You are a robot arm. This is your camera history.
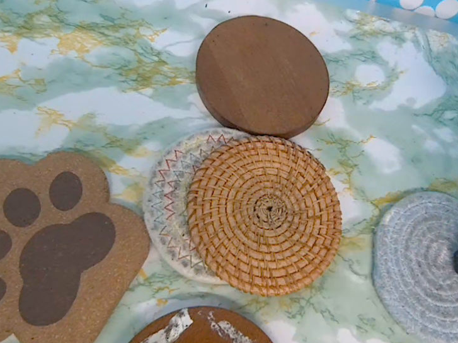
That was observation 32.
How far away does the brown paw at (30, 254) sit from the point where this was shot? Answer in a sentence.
By my estimate, the brown paw at (30, 254) is 0.268 m from the camera.
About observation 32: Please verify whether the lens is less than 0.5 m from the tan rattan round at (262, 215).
yes
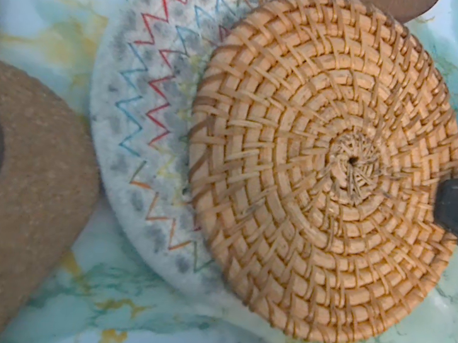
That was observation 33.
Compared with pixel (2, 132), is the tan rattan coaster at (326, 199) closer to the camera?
no
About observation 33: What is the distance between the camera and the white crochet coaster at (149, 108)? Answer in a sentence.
The estimated depth of the white crochet coaster at (149, 108) from the camera is 0.118 m.
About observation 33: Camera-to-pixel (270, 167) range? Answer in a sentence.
The estimated depth of pixel (270, 167) from the camera is 0.124 m.
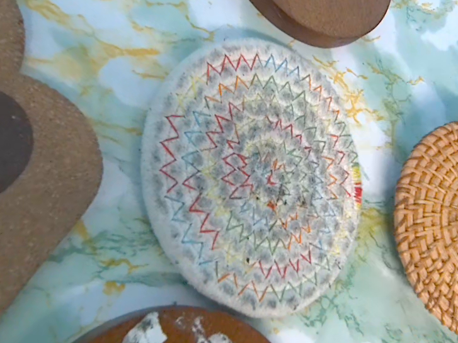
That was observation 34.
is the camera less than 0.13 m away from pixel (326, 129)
no
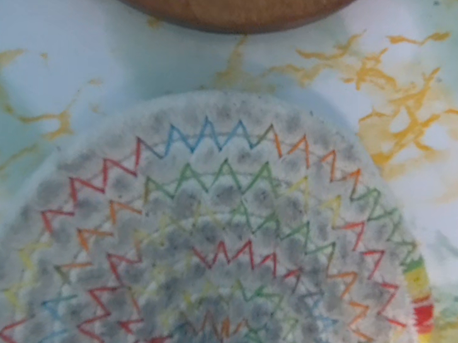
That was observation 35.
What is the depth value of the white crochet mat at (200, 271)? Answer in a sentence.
The range from the camera to the white crochet mat at (200, 271) is 0.096 m.
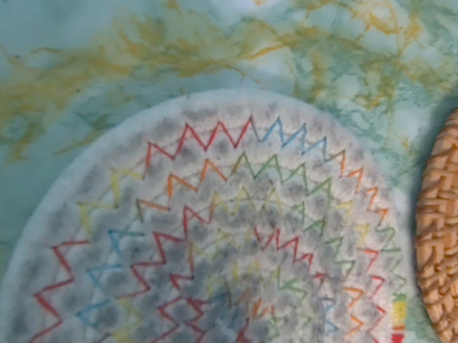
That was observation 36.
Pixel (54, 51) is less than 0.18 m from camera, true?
yes
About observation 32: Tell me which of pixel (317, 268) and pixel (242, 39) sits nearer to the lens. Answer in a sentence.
Of pixel (317, 268) and pixel (242, 39), the camera is closer to pixel (317, 268).
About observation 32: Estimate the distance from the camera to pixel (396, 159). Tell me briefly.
Pixel (396, 159) is at a depth of 0.332 m.
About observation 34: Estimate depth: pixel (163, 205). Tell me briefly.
The distance from the camera to pixel (163, 205) is 0.149 m.
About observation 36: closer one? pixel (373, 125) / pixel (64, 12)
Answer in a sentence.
Between pixel (373, 125) and pixel (64, 12), the one closer to the camera is pixel (64, 12).
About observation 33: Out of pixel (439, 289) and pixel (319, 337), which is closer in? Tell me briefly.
Depth-wise, of pixel (439, 289) and pixel (319, 337), the nearer is pixel (319, 337).
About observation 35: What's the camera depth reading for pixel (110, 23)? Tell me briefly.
The camera is separated from pixel (110, 23) by 0.096 m.
